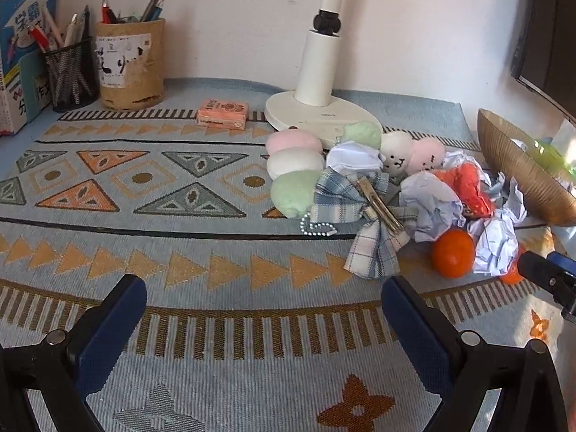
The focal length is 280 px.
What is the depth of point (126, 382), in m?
0.110
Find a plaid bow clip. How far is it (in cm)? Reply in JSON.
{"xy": [340, 200], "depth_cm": 19.0}
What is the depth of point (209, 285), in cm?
16.6
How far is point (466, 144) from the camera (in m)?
0.408
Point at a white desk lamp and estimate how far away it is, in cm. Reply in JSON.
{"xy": [312, 108], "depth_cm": 35.9}
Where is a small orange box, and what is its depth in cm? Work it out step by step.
Position in the image: (227, 115)
Opposite edges: (197, 111), (246, 116)
Apparent span = sqrt((246 - 197)^2 + (116 - 111)^2) = 49 px
Actual span ≈ 5.7 cm
Distance from the camera = focal length * actual span / apparent span = 280 * 5.7 / 49 = 32.6 cm
